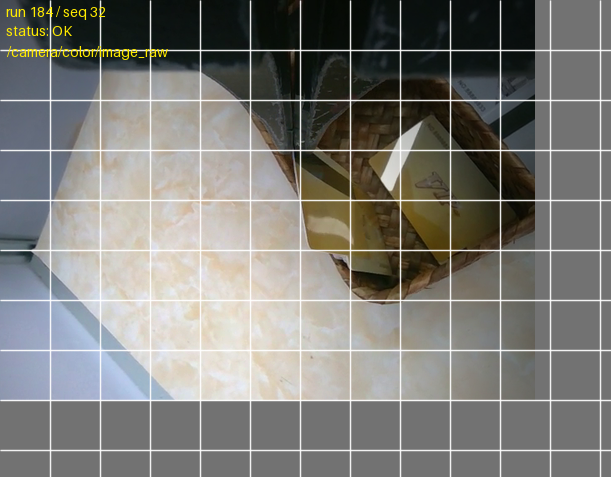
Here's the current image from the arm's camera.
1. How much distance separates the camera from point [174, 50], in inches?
~1.3 inches.
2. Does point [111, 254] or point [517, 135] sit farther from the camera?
Point [111, 254].
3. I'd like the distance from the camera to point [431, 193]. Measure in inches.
~9.3 inches.
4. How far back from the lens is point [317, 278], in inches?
~10.9 inches.
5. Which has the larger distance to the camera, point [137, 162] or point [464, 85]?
Point [137, 162].
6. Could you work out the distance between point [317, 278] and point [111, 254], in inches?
~9.7 inches.
